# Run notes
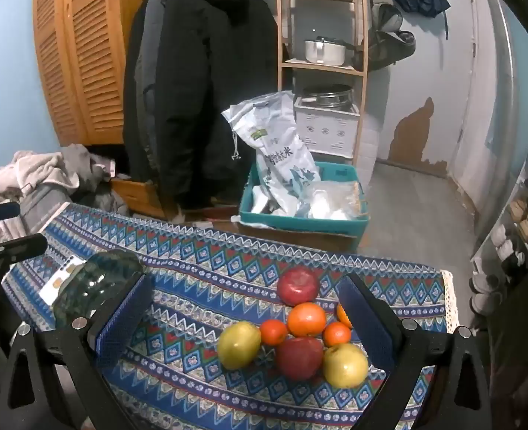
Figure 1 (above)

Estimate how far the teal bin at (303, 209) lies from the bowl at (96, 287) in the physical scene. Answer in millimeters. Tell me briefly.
Approximately 555 mm.
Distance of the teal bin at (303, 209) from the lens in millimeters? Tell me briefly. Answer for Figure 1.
Looks like 619 mm.
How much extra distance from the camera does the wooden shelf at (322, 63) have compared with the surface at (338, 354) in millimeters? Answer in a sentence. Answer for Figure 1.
It's 354 mm deeper.
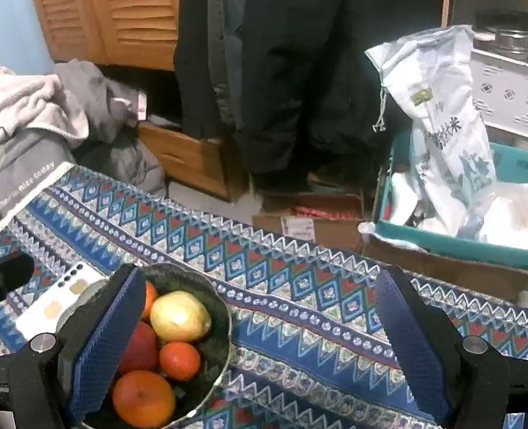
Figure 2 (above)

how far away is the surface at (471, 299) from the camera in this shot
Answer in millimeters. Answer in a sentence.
Its depth is about 400 mm.
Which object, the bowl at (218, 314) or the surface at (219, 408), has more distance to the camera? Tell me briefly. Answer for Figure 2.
The bowl at (218, 314).
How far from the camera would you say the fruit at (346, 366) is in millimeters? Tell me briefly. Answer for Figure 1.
Roughly 253 mm from the viewpoint.
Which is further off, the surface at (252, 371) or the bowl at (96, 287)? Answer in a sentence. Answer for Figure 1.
The bowl at (96, 287) sits farther back.
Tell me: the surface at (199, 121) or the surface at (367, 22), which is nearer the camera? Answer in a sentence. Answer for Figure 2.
The nearer one is the surface at (367, 22).
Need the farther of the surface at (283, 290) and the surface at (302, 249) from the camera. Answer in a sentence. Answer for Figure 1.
The surface at (302, 249) lies farther out.
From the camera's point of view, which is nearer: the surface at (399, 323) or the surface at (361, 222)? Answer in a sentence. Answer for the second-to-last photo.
The nearer one is the surface at (399, 323).
